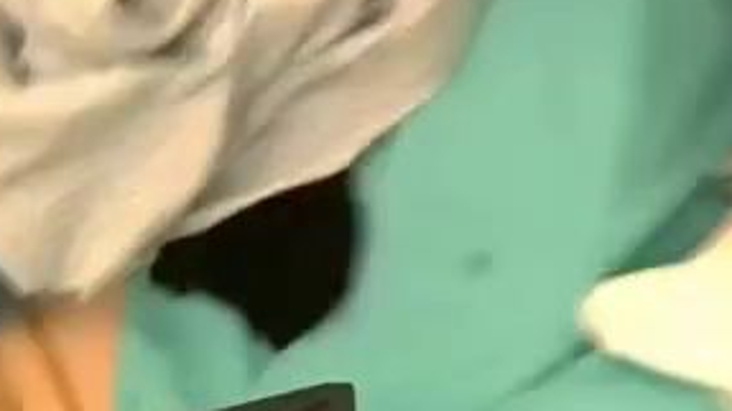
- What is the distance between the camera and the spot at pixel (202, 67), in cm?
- 32.4 centimetres
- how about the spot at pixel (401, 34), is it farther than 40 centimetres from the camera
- no
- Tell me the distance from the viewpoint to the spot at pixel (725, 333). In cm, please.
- 29.3 centimetres
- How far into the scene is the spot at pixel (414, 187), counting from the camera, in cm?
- 36.1 centimetres
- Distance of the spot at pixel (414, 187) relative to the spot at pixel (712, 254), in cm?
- 12.9 centimetres
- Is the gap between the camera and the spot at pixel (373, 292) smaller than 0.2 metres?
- no
